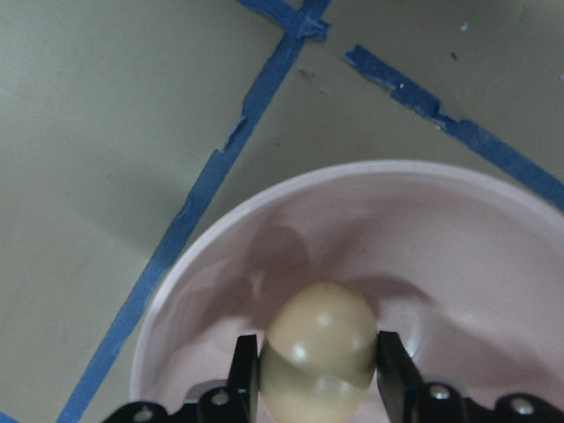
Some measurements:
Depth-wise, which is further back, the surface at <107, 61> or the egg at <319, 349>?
the surface at <107, 61>

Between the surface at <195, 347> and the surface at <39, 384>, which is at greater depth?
the surface at <39, 384>

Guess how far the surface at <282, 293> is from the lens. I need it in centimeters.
approximately 17.8 cm

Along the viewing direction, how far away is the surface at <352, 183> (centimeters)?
approximately 15.3 cm

